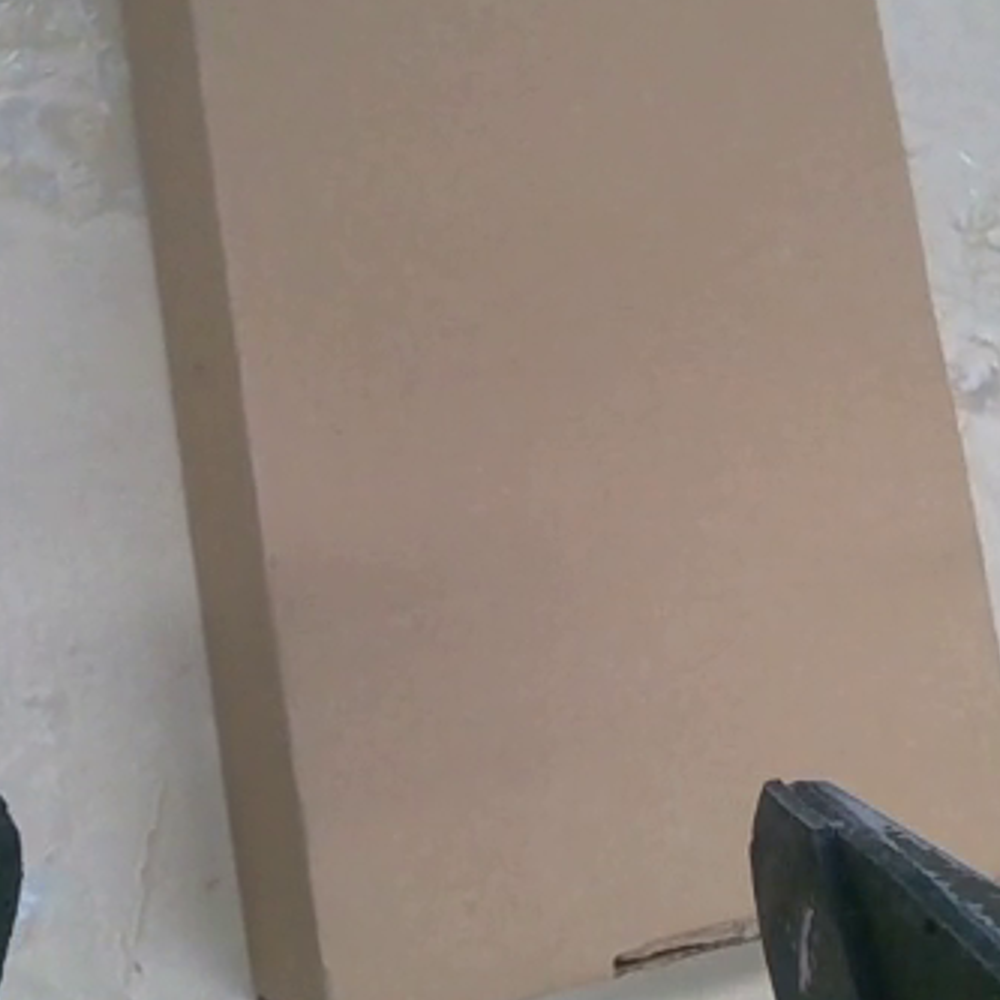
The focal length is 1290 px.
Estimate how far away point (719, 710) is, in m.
0.279
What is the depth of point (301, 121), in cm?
25.8
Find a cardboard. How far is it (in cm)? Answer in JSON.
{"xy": [590, 569], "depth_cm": 27.1}
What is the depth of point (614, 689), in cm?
27.0
